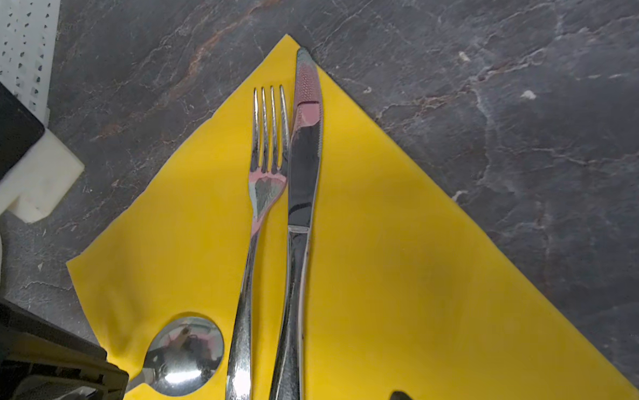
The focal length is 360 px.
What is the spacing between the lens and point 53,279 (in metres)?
0.226

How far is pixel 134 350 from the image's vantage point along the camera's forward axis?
19.3cm

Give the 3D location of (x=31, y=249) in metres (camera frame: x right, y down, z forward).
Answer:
(-0.222, 0.036, 0.238)

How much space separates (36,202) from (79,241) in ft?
0.427

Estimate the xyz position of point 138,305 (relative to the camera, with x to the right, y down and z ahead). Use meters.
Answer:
(-0.108, 0.060, 0.199)

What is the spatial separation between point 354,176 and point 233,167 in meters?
0.067

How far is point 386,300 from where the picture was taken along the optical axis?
6.56 inches

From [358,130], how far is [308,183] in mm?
34

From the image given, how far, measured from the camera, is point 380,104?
7.37 inches

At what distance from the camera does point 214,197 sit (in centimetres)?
20.0

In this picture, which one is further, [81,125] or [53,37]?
[53,37]

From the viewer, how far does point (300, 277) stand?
0.578 ft

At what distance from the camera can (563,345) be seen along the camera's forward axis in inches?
5.92

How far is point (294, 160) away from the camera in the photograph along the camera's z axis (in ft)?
0.621

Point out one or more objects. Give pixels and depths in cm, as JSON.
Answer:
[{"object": "tabletop", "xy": [512, 43], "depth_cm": 17.8}, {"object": "yellow paper napkin", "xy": [427, 295], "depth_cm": 16.3}, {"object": "fork", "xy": [256, 216], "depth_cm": 18.8}, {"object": "knife", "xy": [299, 216], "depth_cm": 18.2}]

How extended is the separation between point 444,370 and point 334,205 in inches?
3.05

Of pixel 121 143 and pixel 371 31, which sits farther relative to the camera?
pixel 121 143

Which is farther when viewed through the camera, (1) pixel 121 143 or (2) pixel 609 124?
(1) pixel 121 143
